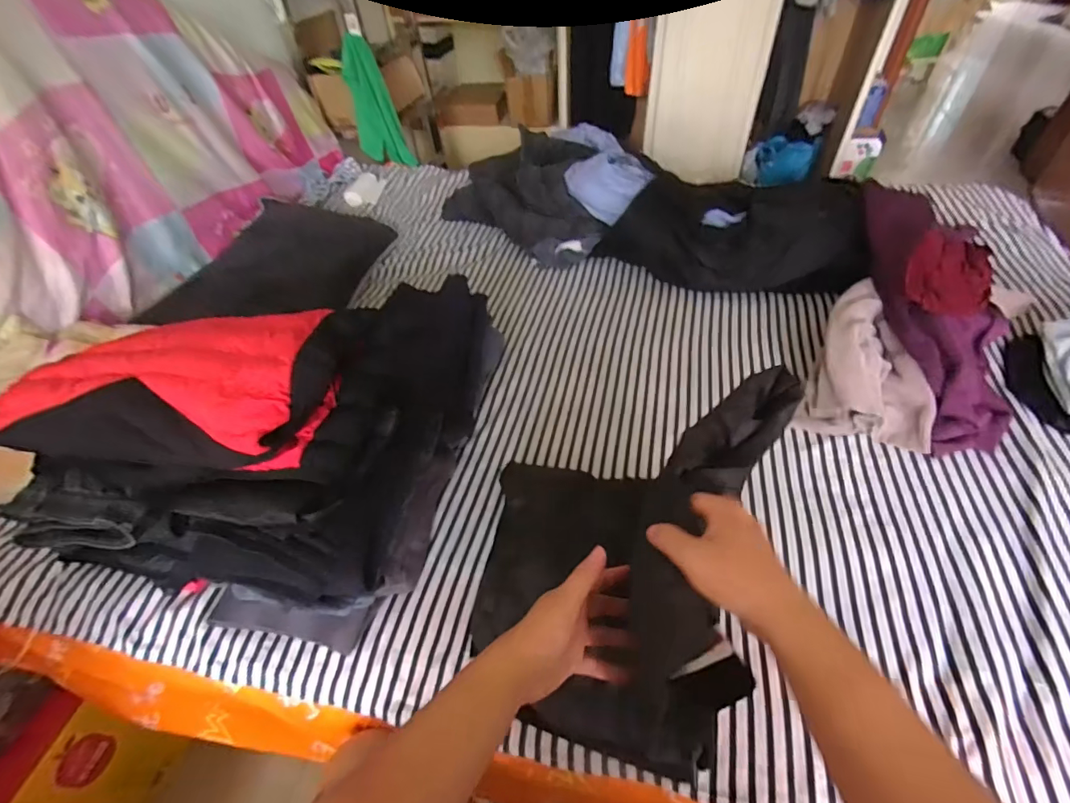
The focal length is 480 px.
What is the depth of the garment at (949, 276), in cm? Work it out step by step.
Edge pixels: (948, 226), (948, 316)
Actual span ≈ 15.5 cm
Span in pixels = 316 - 226 = 90 px
Depth = focal length · actual span / span in pixels = 480 · 15.5 / 90 = 82.7 cm
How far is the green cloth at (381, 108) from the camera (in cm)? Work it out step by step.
Edge pixels: (346, 32), (399, 164)
Actual span ≈ 44.8 cm
Span in pixels = √((399 - 346)² + (164 - 32)²) = 142 px
Depth = focal length · actual span / span in pixels = 480 · 44.8 / 142 = 151.4 cm
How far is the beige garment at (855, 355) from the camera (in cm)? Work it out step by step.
Edge pixels: (867, 279), (867, 436)
Actual span ≈ 27.5 cm
Span in pixels = 436 - 279 = 157 px
Depth = focal length · actual span / span in pixels = 480 · 27.5 / 157 = 84.1 cm
